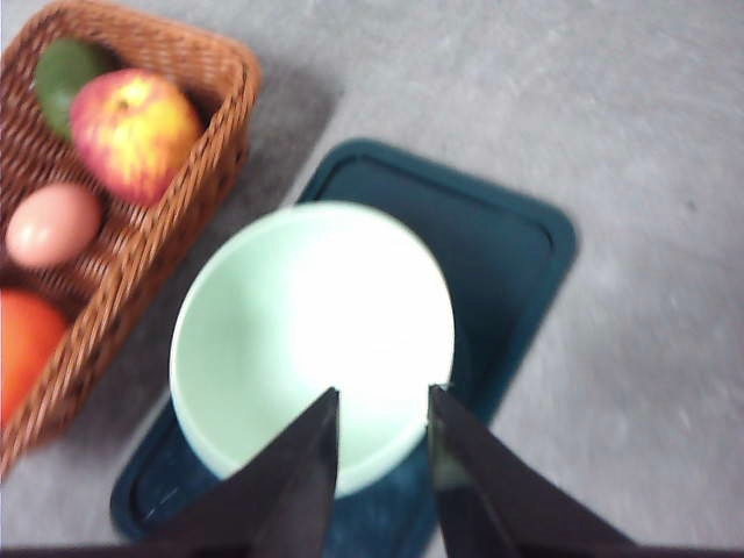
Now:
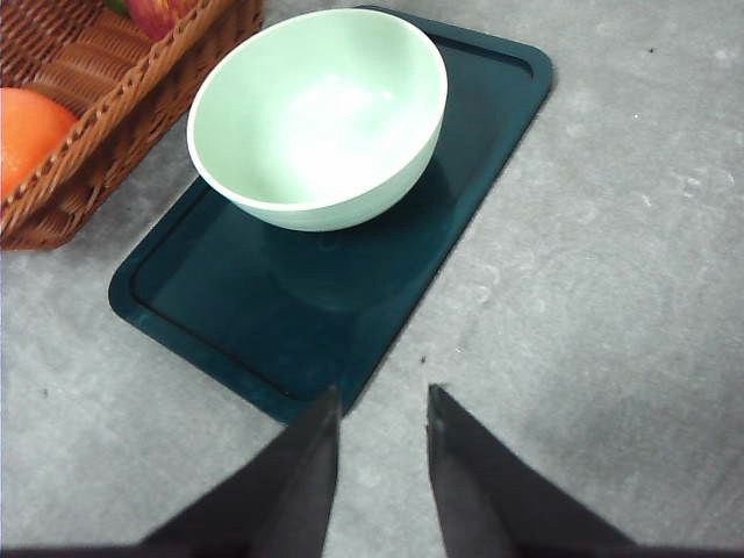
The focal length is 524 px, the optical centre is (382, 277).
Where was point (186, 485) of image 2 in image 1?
out of view
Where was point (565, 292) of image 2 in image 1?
hidden
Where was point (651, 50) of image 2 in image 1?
[693, 206]
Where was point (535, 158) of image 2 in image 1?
[558, 354]
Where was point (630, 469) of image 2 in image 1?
out of view
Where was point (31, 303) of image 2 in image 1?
[35, 511]
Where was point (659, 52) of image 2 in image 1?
[702, 210]
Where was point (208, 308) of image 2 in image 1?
hidden
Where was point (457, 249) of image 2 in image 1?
hidden
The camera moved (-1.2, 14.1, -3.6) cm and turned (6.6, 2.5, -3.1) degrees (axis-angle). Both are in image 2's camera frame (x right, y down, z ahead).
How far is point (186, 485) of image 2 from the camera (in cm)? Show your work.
Match in image 1: out of view, so can't triangulate
Estimated depth ~ 25.0 cm
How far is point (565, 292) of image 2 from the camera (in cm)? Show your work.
Match in image 1: hidden, so can't triangulate
Estimated depth ~ 26.2 cm
